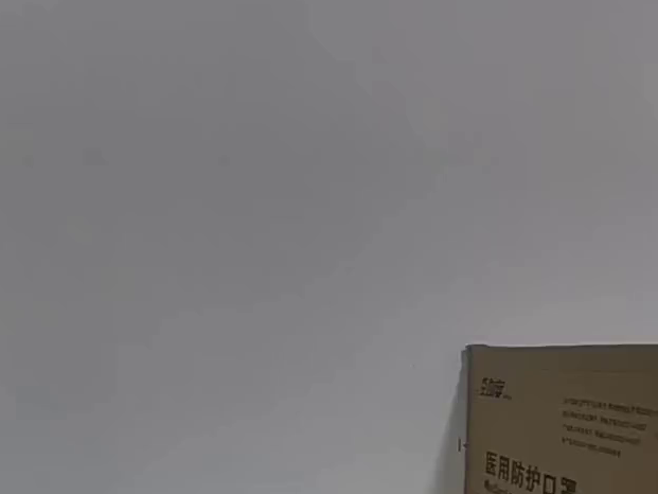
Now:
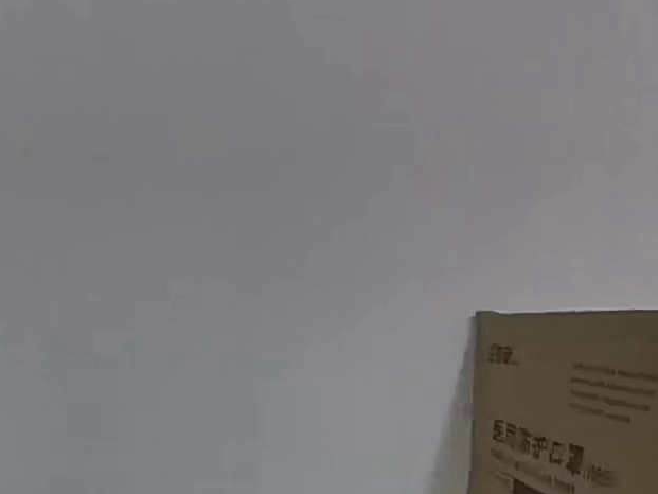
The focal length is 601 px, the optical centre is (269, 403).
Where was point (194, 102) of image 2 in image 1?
[184, 144]
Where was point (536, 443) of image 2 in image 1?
[529, 476]
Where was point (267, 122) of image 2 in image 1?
[257, 163]
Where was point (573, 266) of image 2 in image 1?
[562, 298]
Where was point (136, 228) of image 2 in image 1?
[128, 270]
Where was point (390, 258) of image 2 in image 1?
[381, 295]
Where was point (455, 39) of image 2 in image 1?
[441, 75]
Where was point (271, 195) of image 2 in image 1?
[262, 236]
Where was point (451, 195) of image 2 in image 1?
[440, 231]
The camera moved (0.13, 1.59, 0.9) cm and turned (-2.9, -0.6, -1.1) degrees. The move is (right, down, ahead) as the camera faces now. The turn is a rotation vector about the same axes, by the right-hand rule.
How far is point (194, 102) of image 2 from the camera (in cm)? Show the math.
In image 1: (184, 144)
Lens distortion: too large to triangulate
Estimated depth: about 97.8 cm
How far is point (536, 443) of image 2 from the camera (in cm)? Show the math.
In image 1: (529, 476)
Lens distortion: too large to triangulate
Estimated depth: about 86.7 cm
